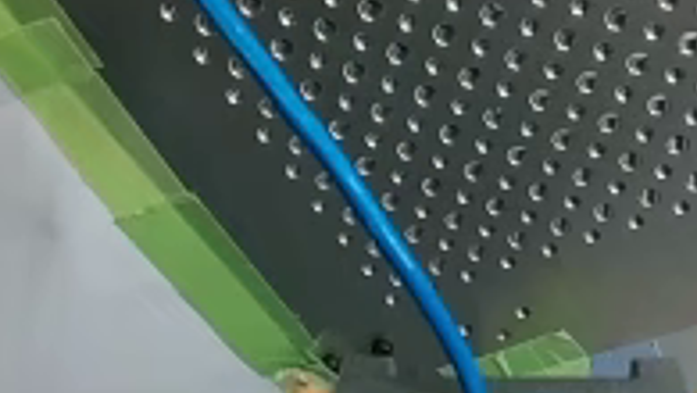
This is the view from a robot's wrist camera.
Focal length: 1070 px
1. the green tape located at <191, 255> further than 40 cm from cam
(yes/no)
Yes.
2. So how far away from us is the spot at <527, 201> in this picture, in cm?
44.1 cm.
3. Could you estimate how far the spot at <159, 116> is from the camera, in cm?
45.2 cm.
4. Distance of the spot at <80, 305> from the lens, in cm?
53.9 cm.
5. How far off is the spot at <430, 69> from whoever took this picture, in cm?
41.3 cm.
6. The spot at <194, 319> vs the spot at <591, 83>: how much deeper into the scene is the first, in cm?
12.6 cm.
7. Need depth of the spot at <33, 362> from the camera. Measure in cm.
57.9 cm.
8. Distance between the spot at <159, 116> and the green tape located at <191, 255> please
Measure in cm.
7.5 cm.
